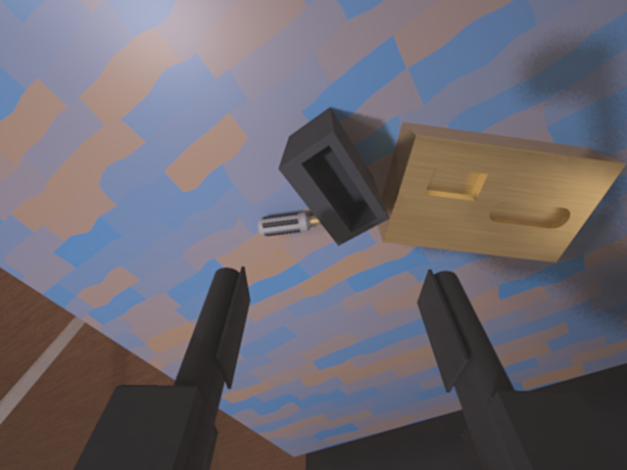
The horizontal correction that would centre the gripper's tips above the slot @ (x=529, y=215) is 163 mm.
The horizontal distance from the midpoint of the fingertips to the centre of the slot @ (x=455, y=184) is 95 mm.
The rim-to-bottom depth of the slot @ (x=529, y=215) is 7 mm.
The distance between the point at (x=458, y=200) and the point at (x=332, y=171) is 102 mm.
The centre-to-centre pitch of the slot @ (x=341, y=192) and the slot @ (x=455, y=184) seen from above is 89 mm.
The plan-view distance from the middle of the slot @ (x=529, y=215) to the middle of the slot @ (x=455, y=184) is 70 mm.
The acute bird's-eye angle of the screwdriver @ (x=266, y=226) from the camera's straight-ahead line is 79 degrees.
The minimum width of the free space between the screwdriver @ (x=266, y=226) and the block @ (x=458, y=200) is 30 mm.
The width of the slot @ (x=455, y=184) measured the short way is 22 mm.
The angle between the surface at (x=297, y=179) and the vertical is 90 degrees.
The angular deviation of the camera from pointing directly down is 33 degrees.
